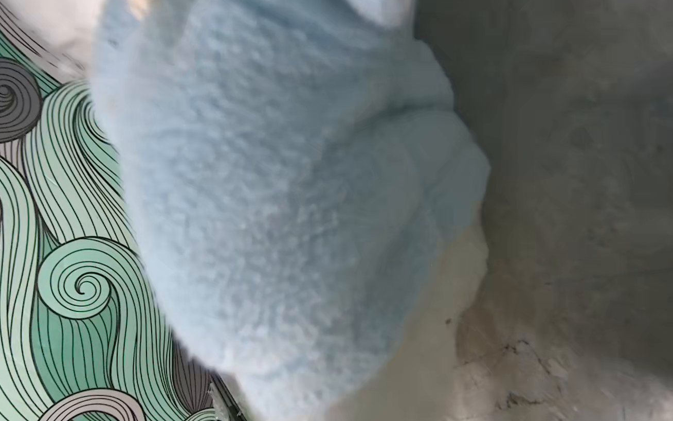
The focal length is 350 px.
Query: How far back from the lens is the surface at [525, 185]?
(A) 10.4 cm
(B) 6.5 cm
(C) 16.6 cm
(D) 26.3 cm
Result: A
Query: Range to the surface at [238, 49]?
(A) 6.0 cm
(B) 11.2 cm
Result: A
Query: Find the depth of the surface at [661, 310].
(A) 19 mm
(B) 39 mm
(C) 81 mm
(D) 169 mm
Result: C
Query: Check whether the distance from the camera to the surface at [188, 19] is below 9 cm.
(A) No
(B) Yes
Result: B
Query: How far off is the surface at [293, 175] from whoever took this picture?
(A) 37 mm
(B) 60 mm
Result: B
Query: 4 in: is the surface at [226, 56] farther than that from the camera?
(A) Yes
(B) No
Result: B
